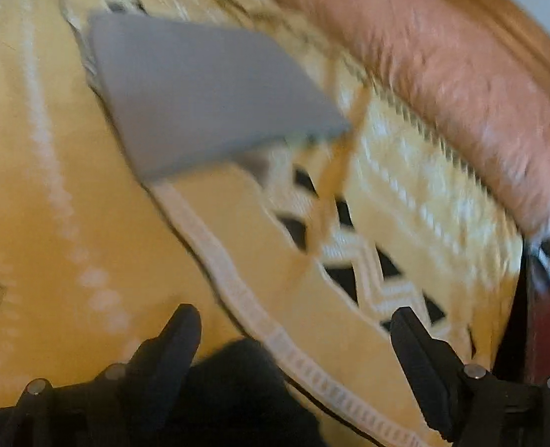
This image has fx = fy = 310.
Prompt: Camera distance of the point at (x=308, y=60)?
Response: Around 51 cm

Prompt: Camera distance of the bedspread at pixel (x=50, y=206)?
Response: Around 20 cm

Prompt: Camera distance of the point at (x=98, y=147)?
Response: Around 25 cm

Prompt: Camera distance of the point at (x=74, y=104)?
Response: Around 26 cm

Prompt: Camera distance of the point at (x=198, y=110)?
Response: Around 32 cm

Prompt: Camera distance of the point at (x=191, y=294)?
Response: Around 22 cm

